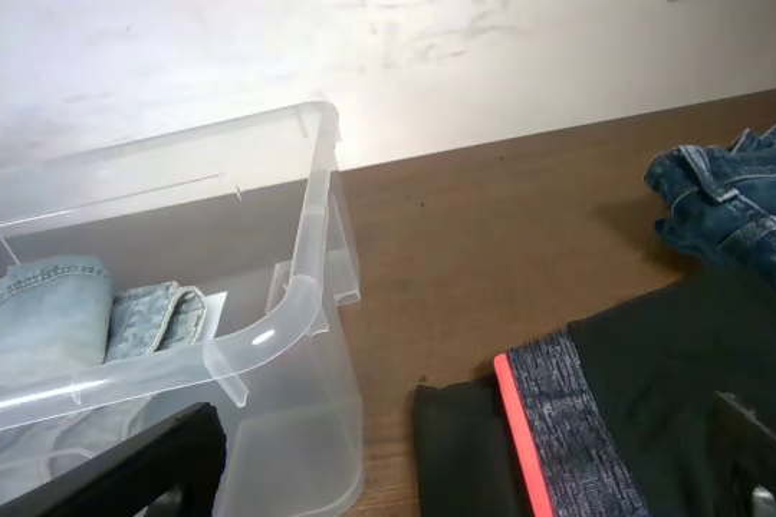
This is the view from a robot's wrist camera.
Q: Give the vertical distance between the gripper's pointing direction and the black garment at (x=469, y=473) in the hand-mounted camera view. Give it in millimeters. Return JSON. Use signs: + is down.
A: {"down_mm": 124}
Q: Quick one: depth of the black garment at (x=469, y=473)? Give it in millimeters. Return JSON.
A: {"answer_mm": 232}
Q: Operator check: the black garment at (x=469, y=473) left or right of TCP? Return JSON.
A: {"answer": "right"}
